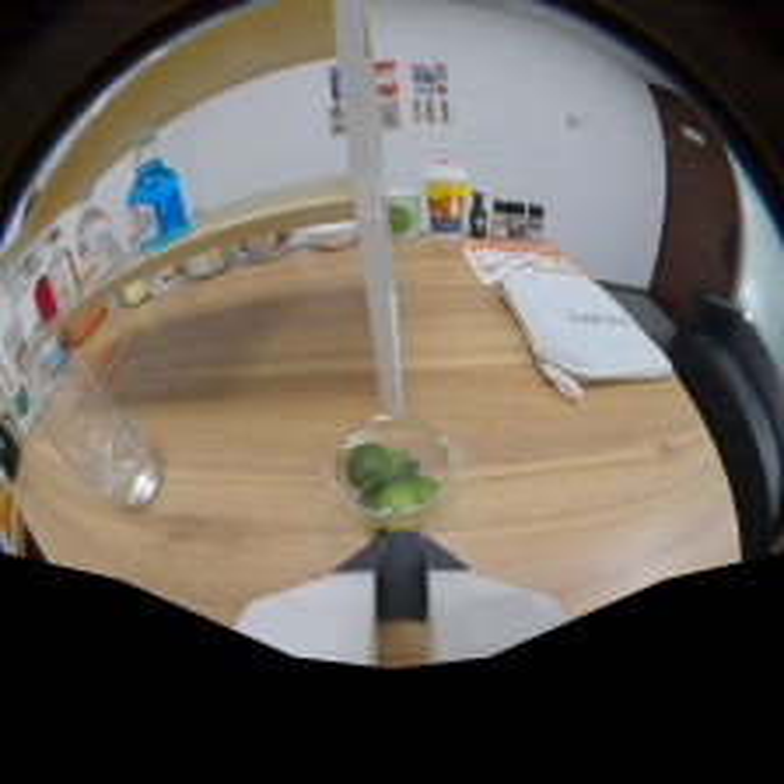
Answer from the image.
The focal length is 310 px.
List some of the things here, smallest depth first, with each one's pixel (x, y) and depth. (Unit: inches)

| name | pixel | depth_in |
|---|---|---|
| white fabric pouch | [575, 334] | 10.4 |
| spice jar | [516, 215] | 19.0 |
| green lime | [400, 218] | 19.3 |
| white bowl | [327, 236] | 19.4 |
| spice jar | [533, 229] | 19.7 |
| spice jar | [498, 225] | 19.8 |
| small dark bottle | [477, 225] | 20.0 |

